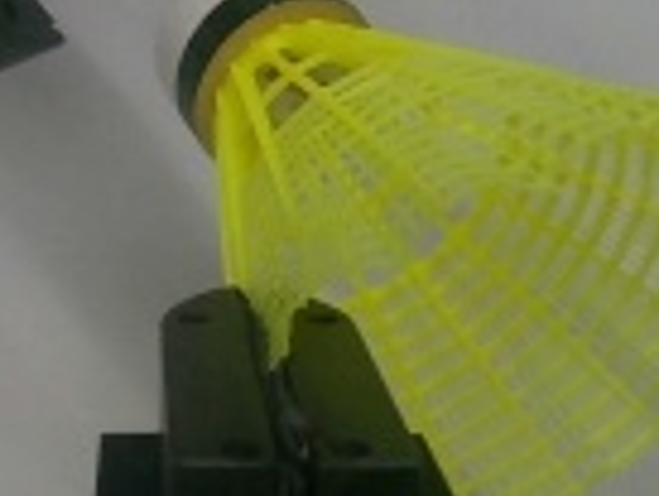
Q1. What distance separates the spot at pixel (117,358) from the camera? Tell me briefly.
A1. Along the camera's viewing axis, the spot at pixel (117,358) is 16.6 centimetres out.

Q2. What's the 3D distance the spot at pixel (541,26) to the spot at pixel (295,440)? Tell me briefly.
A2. Between the spot at pixel (541,26) and the spot at pixel (295,440), the distance is 14.4 centimetres.

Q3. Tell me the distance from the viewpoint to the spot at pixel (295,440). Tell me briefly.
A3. Relative to the camera, the spot at pixel (295,440) sits at a depth of 8.1 centimetres.

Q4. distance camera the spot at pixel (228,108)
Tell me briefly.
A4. From where the picture was taken, the spot at pixel (228,108) is about 11.2 centimetres away.

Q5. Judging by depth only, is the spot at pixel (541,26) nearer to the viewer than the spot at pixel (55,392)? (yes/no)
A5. no

